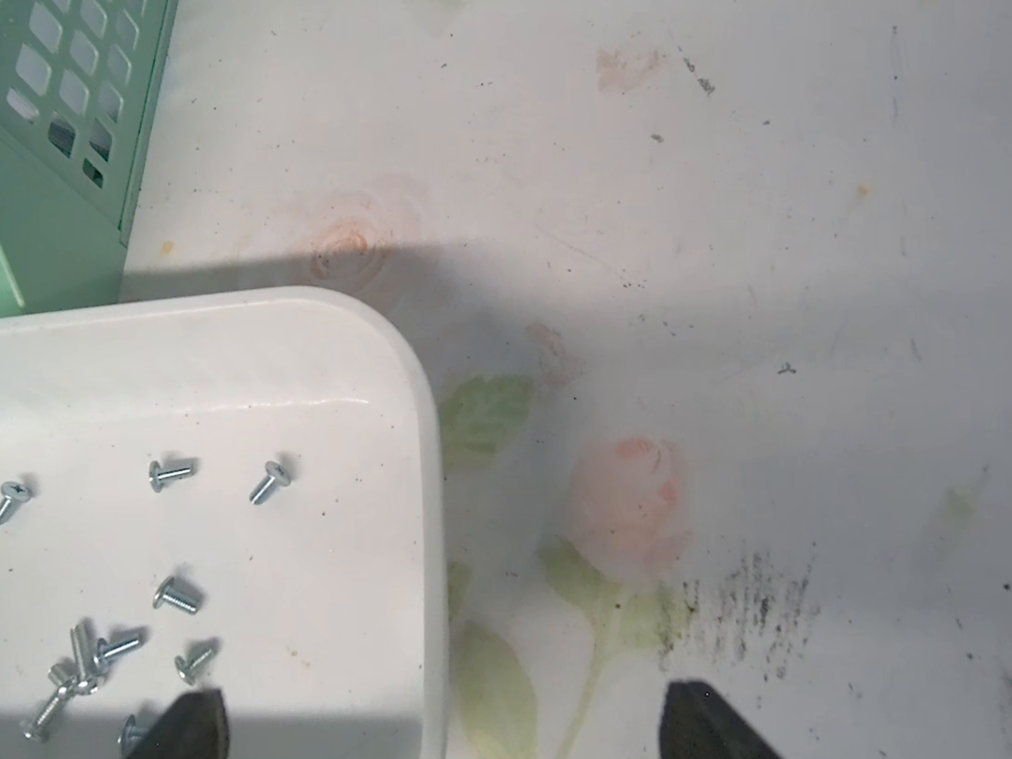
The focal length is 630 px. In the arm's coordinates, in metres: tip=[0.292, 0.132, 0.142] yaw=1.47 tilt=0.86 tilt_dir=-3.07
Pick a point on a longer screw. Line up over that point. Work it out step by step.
Longer screw: at (16, 493)
Spot straight below the gripper: (499, 663)
Offset right in the image ≈ -0.204 m
Offset up in the image ≈ 0.058 m
Image right, in the arm's axes = (cos(yaw), sin(yaw)) = (cos(1.47), sin(1.47)) = (0.101, 0.995)
Image up, in the arm's axes = (-sin(yaw), cos(yaw)) = (-0.995, 0.101)
Move = offset right × image right + offset up × image up = -0.204 × (0.101, 0.995) + 0.058 × (-0.995, 0.101) = (-0.078, -0.197) m
New position = tip + move = (0.292, 0.132) + (-0.078, -0.197) = (0.214, -0.065) m
Length of the move = √((-0.078)² + (-0.197)²) = 0.212 m
Lined up already (within 0.02 m)? 0.212 ≥ 0.02, so no
